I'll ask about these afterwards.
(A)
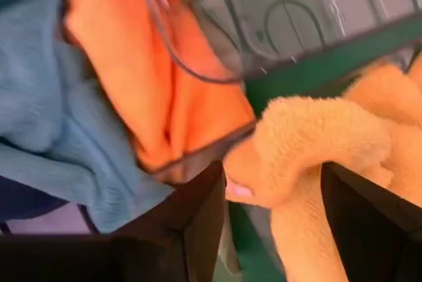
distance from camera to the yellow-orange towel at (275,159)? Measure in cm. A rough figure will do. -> 11
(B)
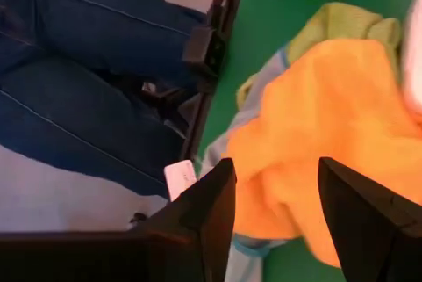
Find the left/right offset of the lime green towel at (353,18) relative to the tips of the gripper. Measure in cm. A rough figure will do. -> right by 10
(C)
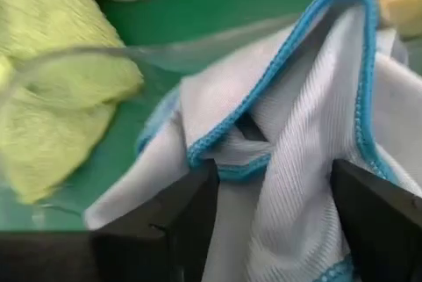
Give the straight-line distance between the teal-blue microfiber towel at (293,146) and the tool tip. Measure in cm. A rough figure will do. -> 2
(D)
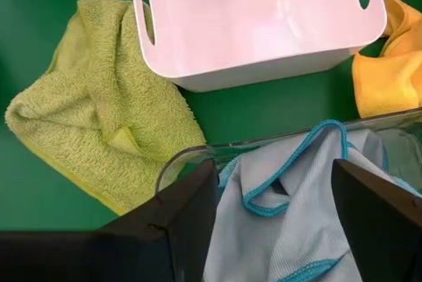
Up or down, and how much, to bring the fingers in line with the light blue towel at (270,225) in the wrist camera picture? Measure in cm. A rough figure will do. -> down by 7
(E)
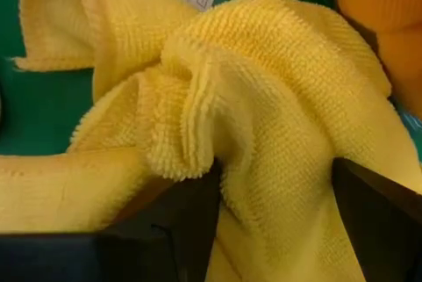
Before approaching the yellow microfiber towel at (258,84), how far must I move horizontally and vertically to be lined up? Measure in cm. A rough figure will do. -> left by 1 / up by 4
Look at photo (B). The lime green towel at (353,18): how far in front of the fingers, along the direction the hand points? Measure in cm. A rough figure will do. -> 23
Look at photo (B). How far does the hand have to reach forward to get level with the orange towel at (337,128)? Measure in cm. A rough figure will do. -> 13
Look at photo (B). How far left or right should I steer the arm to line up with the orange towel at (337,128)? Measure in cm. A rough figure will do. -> right by 6
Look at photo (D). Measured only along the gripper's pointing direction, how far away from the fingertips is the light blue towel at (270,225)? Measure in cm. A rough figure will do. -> 6
